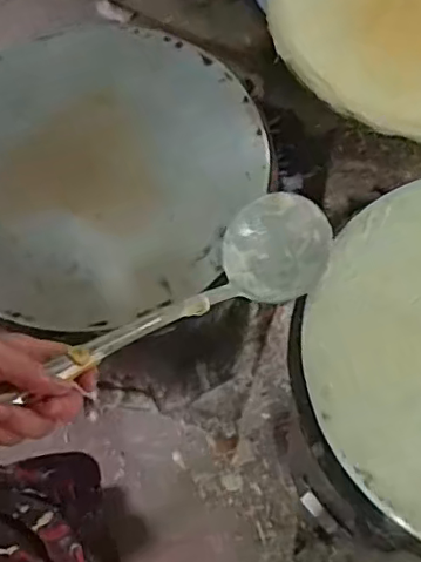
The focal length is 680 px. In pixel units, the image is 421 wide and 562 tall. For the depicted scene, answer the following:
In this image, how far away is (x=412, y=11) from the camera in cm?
80.1

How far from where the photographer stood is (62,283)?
0.733 m

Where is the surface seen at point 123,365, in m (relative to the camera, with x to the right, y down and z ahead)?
(-0.121, 0.118, 0.960)

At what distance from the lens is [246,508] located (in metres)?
1.401

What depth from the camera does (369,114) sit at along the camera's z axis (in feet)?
2.526

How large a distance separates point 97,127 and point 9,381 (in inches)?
18.17

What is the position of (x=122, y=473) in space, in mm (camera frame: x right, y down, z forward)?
(-183, 403, 1439)

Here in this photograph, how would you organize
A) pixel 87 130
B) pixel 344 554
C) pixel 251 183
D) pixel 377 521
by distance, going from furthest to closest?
pixel 344 554, pixel 87 130, pixel 251 183, pixel 377 521

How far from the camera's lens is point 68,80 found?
33.58 inches

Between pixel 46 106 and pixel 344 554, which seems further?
pixel 344 554

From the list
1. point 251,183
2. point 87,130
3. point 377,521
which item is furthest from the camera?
point 87,130

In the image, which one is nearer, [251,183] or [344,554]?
[251,183]

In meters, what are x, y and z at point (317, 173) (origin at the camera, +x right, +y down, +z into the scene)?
(0.268, -0.270, 1.709)

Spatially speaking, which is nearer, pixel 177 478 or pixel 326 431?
pixel 326 431

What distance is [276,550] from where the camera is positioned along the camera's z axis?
1361 millimetres

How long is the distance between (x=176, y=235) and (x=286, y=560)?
2.885 feet

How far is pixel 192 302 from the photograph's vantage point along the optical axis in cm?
54.5

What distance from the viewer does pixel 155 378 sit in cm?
100.3

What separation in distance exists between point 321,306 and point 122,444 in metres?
0.884

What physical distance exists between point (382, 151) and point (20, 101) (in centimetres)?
51.3

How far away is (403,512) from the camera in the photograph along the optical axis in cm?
61.0

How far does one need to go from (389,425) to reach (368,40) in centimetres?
44.8

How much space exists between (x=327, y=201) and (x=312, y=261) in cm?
57.4
